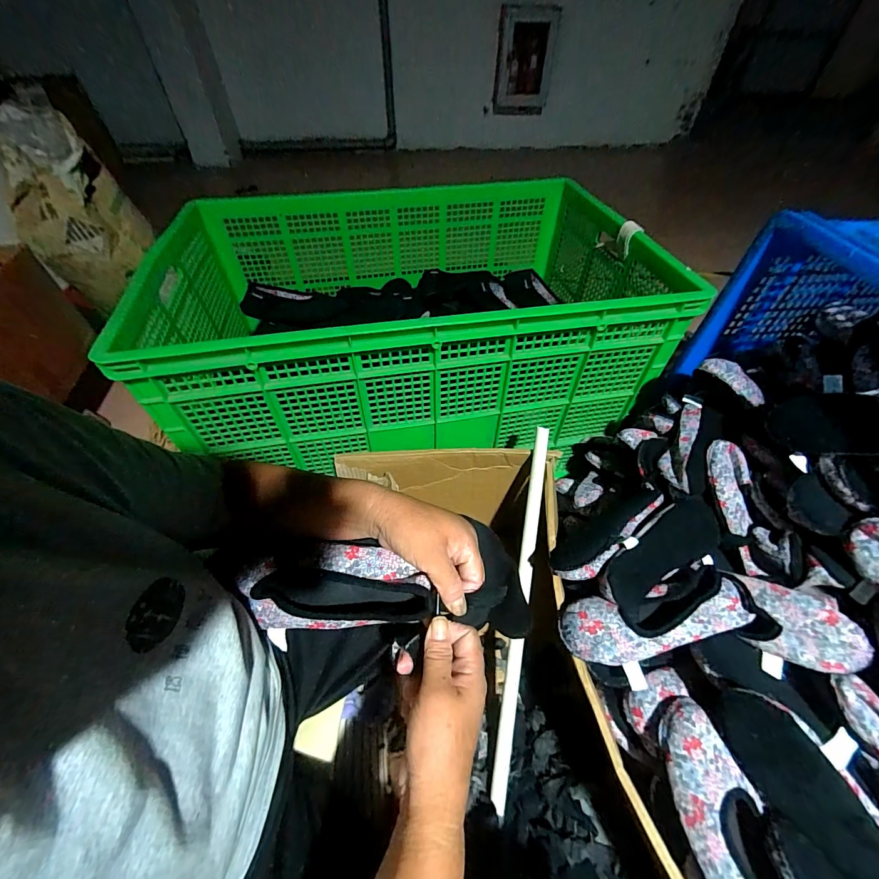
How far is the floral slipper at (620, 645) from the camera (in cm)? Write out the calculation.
Opposite edges: (562, 641), (753, 615)
True size across the view: about 26.2 cm
Apparent size = sqrt((753 - 562)^2 + (641 - 615)^2) = 193 px
Focal length: about 380 px
Distance = focal length * true size / apparent size = 380 * 26.2 / 193 = 51.6 cm
